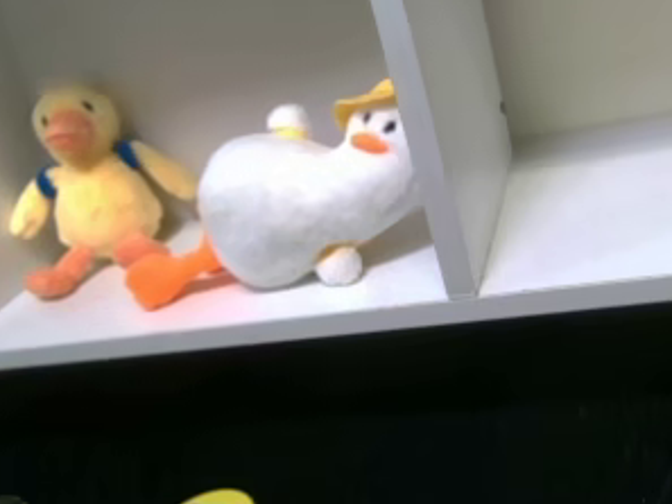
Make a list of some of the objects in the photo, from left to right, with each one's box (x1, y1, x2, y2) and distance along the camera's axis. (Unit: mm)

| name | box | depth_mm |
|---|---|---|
| yellow duck plush toy | [9, 86, 197, 298] | 454 |
| white duck plush toy | [127, 79, 416, 310] | 344 |
| orange toy | [127, 235, 224, 310] | 396 |

